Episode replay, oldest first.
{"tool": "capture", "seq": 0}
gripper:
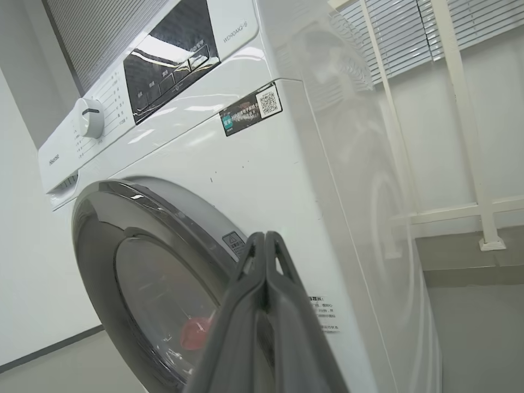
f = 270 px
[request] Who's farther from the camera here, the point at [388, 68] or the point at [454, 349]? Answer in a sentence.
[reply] Of the two, the point at [388, 68] and the point at [454, 349], the farther is the point at [388, 68].
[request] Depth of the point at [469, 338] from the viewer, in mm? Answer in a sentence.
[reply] The depth at the point at [469, 338] is 706 mm.
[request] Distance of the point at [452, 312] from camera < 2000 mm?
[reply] yes
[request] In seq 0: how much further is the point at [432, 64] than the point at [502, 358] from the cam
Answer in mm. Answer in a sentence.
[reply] Along the optical axis, the point at [432, 64] is offset behind the point at [502, 358] by 241 mm.
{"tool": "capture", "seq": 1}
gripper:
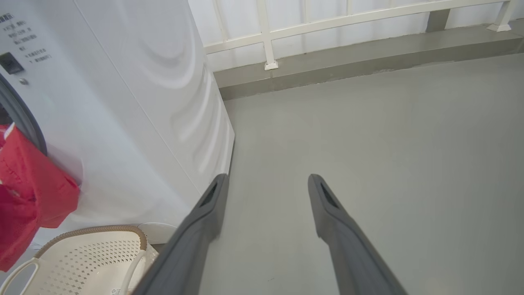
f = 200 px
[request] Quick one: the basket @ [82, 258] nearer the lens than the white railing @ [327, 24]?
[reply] yes
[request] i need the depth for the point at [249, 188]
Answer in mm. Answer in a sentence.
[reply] In this image, the depth of the point at [249, 188] is roughly 593 mm.
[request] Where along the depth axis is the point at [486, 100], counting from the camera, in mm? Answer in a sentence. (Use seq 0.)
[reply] The point at [486, 100] has a depth from the camera of 822 mm.
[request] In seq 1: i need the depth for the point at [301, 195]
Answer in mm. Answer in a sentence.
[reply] Looking through the camera, the point at [301, 195] is about 534 mm away.
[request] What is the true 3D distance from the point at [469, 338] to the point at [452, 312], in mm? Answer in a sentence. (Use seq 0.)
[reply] The vector from the point at [469, 338] to the point at [452, 312] has a length of 99 mm.
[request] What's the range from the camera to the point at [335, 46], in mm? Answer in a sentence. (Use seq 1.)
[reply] Along the camera's viewing axis, the point at [335, 46] is 1088 mm out.
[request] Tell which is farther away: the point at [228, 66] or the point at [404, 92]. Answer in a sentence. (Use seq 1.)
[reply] When the point at [228, 66] and the point at [404, 92] are compared by camera distance, the farther is the point at [228, 66].
